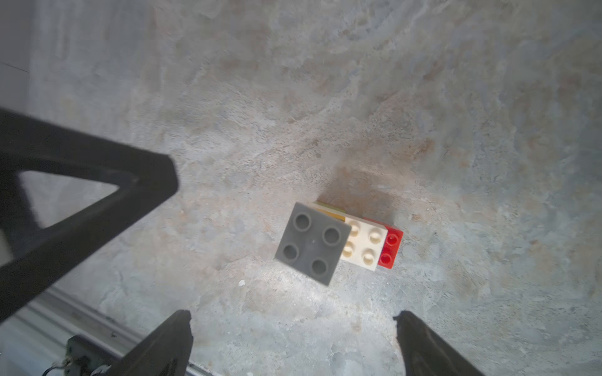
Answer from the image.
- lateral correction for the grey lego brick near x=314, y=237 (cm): right 1.1
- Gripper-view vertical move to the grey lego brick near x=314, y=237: up
